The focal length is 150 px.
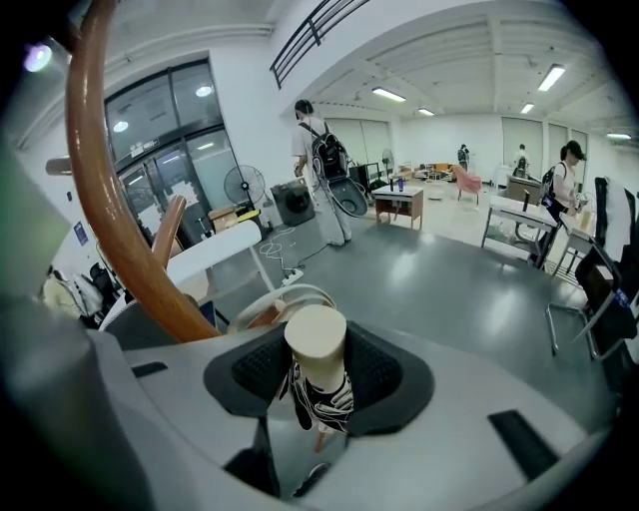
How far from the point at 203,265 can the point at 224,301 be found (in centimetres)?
115.6

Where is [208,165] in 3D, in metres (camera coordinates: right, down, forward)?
(-2.326, -1.771, 2.438)

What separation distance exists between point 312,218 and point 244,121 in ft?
8.262

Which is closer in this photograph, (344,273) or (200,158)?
(344,273)

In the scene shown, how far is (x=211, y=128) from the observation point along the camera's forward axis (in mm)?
2169

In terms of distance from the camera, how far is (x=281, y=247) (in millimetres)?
2270

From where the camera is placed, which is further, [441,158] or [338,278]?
[441,158]

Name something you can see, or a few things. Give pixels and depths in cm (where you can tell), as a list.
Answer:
- backpack (322, 165)
- umbrella (318, 341)
- fan (244, 184): 264.4 cm

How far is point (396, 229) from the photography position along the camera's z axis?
189.2cm

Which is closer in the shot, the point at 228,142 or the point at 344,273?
the point at 344,273

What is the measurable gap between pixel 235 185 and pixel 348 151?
10.574 feet

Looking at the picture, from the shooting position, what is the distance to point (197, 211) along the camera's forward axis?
8.500 ft

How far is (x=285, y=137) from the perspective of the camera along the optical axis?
2.814 meters

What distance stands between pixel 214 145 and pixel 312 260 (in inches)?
126.24

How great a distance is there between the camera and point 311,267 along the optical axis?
162.4 centimetres

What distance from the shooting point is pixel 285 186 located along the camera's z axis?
8.684 feet

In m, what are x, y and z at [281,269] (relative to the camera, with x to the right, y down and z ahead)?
(-0.469, 0.229, 1.742)

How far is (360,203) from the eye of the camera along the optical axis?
1.357m
